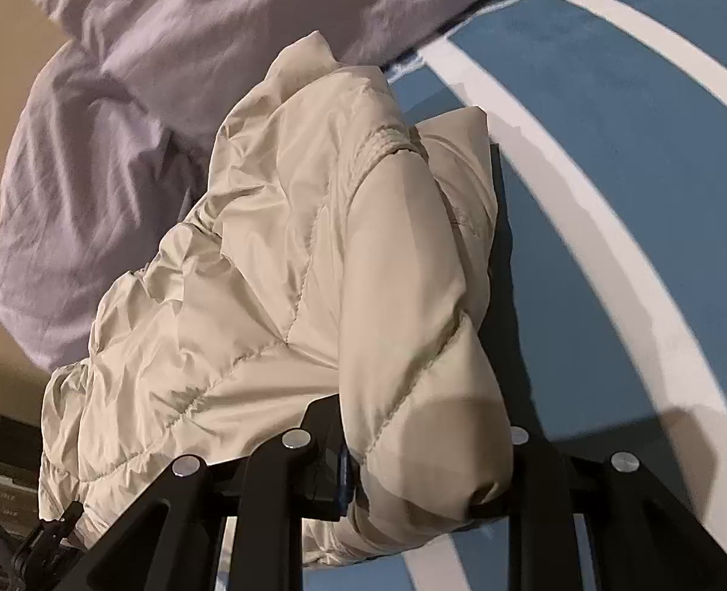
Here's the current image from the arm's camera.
Q1. How far from the camera would you say the point at 558,399 is (mm)?
A1. 132 mm

Q2. quick check: the point at 421,97 or the point at 632,237 closer to cam?
A2. the point at 632,237

Q3. For this image, determine the depth of the point at 477,75. In mm, please.
A3. 216 mm

Q4. Camera distance of the point at 443,135 (mm)?
A4. 153 mm

Q5. I'd like to know which is nearer the camera: the point at 636,11 or the point at 467,334.
A5. the point at 467,334

Q6. Give me the direct distance from the point at 421,97 to the point at 477,75. In mm, please.
A6. 46 mm

